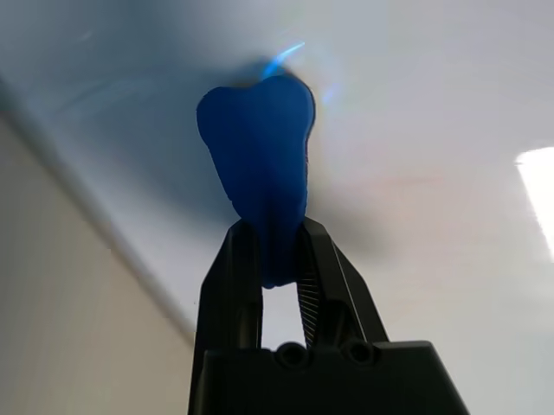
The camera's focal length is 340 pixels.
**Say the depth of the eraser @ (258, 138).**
Its depth is about 0.112 meters.

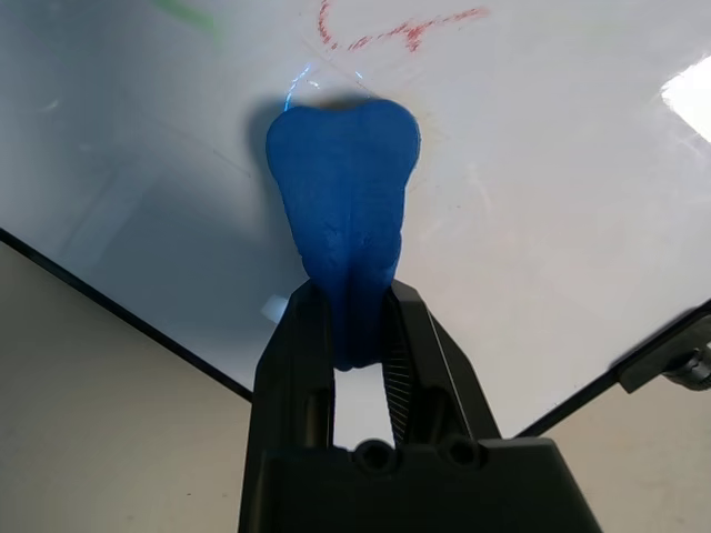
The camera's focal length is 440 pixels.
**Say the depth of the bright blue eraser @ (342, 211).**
Its depth is about 0.115 meters.

